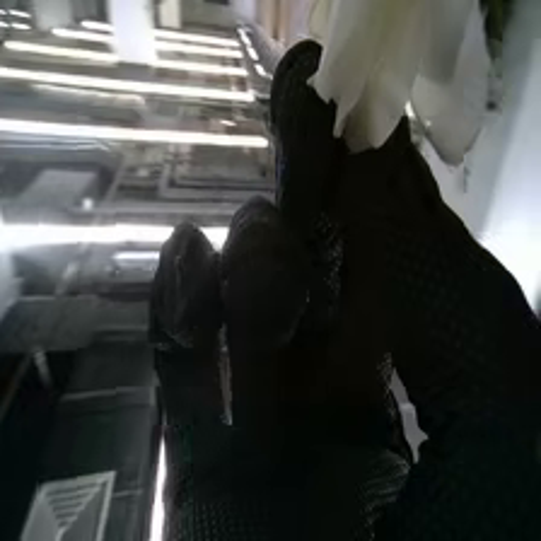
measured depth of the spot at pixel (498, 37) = 1.9 m
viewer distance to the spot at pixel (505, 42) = 1.8 m
